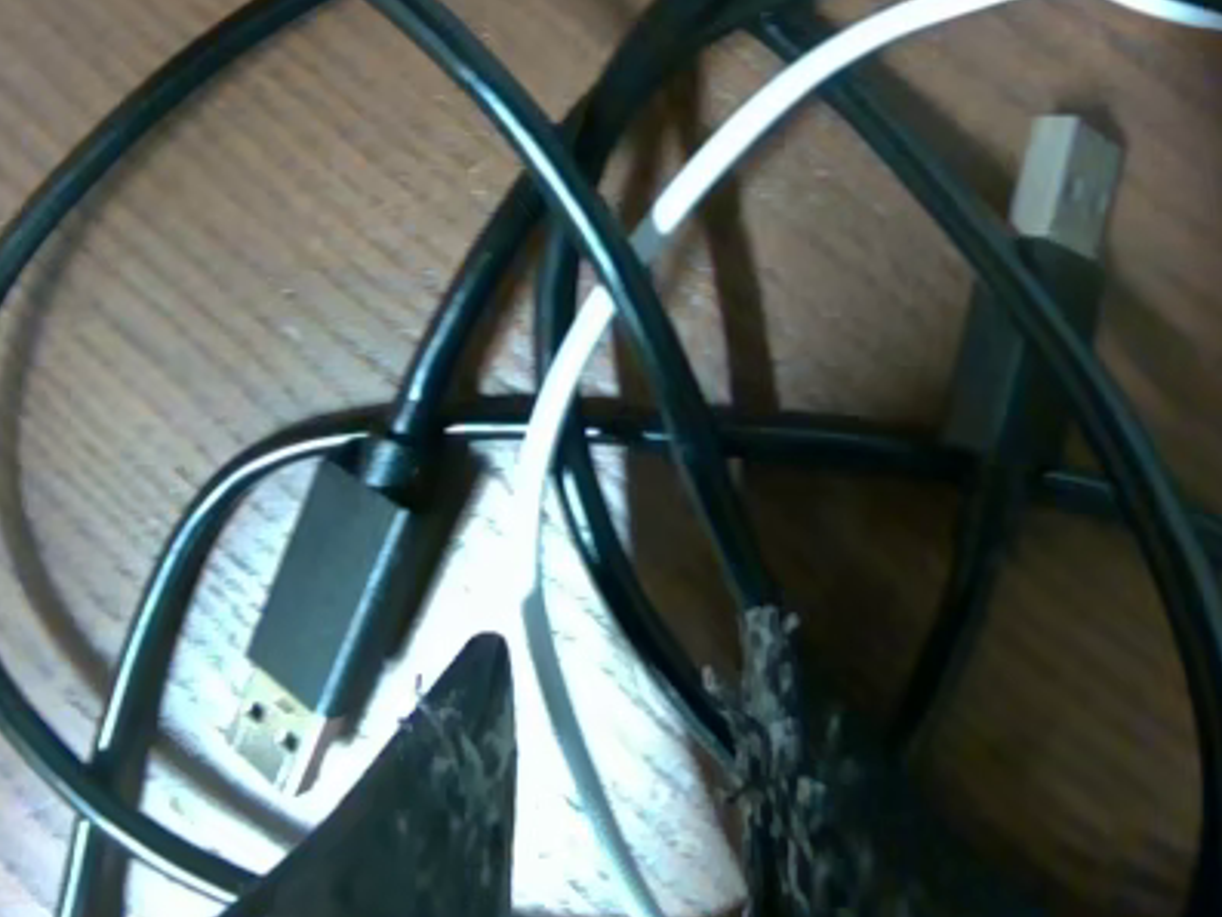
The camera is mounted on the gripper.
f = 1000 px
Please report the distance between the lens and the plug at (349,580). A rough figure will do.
Somewhere near 11 centimeters.
